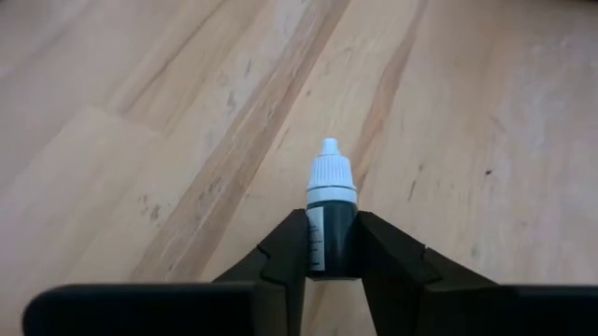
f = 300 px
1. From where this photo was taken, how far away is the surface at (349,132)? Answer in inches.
~5.8 inches
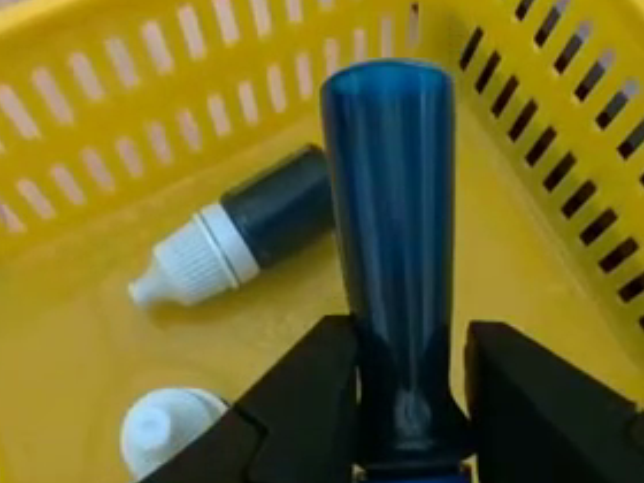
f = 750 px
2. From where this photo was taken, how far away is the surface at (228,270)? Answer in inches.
~5.7 inches
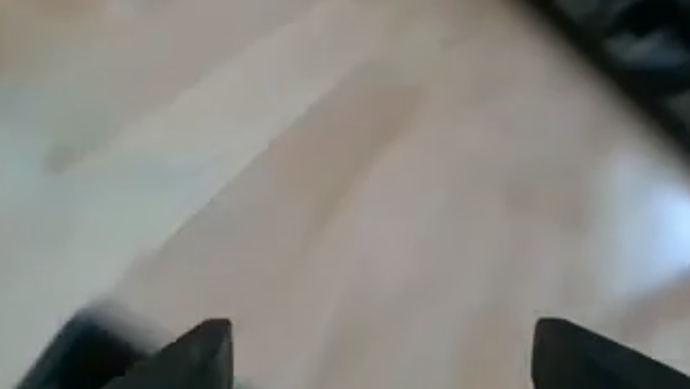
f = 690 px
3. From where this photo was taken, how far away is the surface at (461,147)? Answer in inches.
~17.5 inches
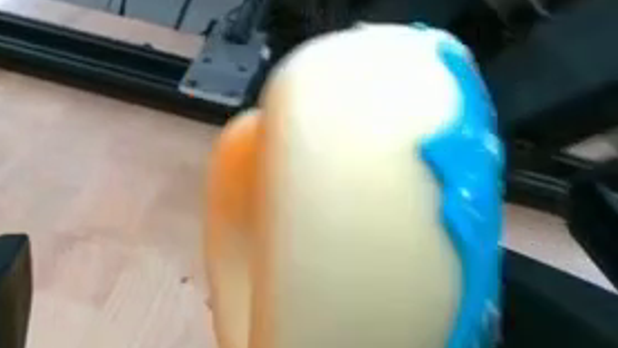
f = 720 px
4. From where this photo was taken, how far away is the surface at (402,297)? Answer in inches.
~3.2 inches
